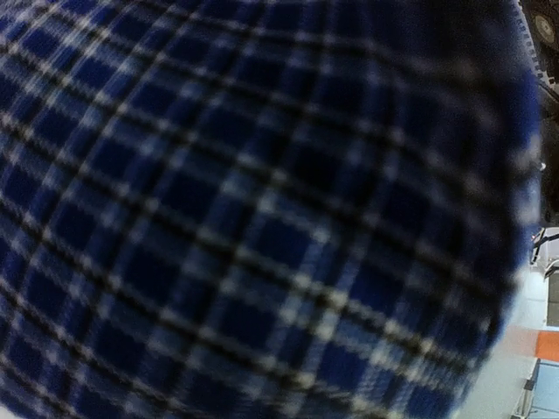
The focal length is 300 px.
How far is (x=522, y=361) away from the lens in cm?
38.9
